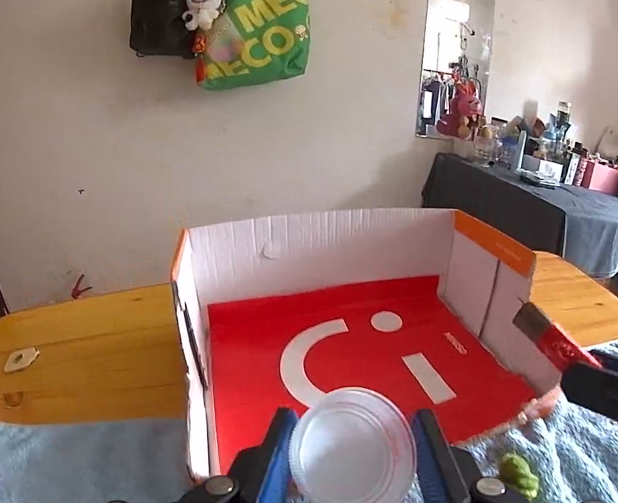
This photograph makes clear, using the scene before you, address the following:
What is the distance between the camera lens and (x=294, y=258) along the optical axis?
356 mm

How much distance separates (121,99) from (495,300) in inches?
48.98

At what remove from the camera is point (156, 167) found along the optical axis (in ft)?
3.852

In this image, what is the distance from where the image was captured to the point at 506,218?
94.0 cm

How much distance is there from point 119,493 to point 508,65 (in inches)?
66.10

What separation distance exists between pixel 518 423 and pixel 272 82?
118.9 centimetres

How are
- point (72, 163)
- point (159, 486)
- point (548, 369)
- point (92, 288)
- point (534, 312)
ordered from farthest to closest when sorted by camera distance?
1. point (92, 288)
2. point (72, 163)
3. point (548, 369)
4. point (159, 486)
5. point (534, 312)

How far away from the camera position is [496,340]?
312mm

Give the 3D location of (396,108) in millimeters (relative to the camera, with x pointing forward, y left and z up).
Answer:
(1247, -301, 537)

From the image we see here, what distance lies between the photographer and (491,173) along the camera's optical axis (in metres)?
1.040

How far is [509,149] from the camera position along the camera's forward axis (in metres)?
1.153

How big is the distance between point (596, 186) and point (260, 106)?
4.410 feet

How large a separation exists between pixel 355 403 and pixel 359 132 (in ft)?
4.144

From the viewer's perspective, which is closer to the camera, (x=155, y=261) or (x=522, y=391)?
(x=522, y=391)

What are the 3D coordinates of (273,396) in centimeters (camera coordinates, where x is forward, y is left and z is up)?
(27.2, 3.0, -11.3)

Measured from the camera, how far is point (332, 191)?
1.339 metres

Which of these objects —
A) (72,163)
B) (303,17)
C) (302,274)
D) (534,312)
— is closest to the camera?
(534,312)

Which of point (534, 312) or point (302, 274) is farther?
point (302, 274)

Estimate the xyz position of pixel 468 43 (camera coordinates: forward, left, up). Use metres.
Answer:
(1.159, -0.570, 0.851)

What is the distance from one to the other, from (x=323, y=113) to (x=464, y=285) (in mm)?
998

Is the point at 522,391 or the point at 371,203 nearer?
the point at 522,391

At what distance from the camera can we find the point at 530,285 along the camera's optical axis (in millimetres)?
267

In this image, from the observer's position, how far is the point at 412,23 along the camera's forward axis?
1106mm
